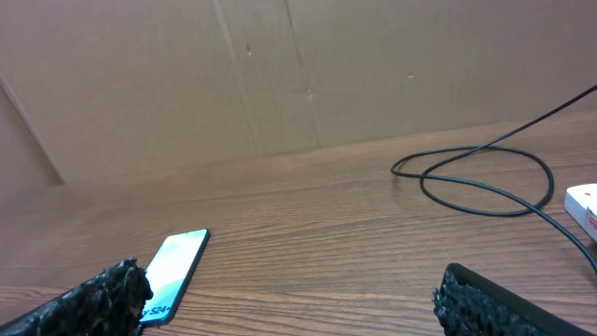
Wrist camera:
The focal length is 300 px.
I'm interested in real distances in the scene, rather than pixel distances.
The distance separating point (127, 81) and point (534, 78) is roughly 32.4 inches.
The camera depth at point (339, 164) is 22.0 inches.
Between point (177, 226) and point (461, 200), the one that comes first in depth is point (461, 200).
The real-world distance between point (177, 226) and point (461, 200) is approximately 17.2 inches.
